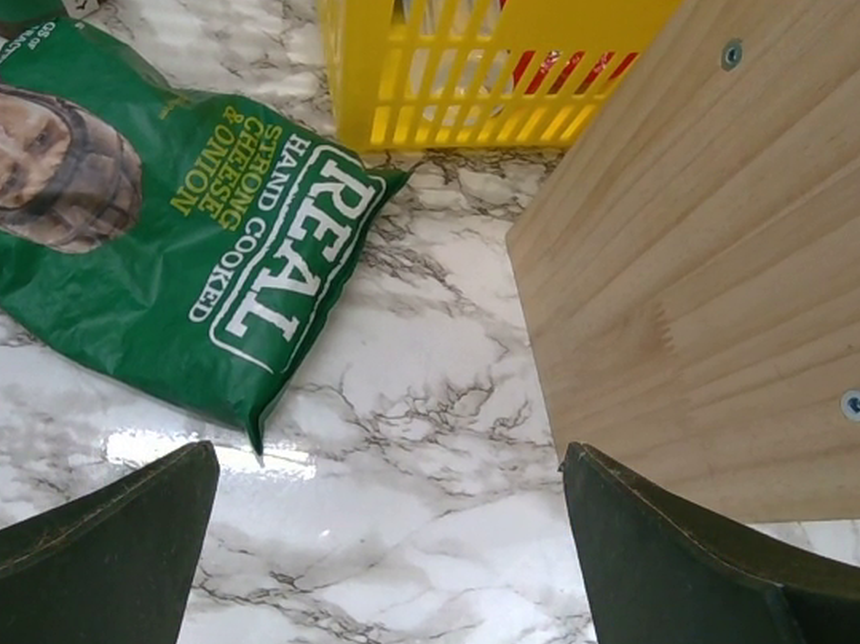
**Question:** Is a leftward sweep from the image centre the one that risks meeting the green bag located at <166, 231>?
**Answer:** yes

**Question:** To drag the green bag located at <166, 231> toward the centre of the photo, which way should it be pulled, left or right?
**Answer:** right

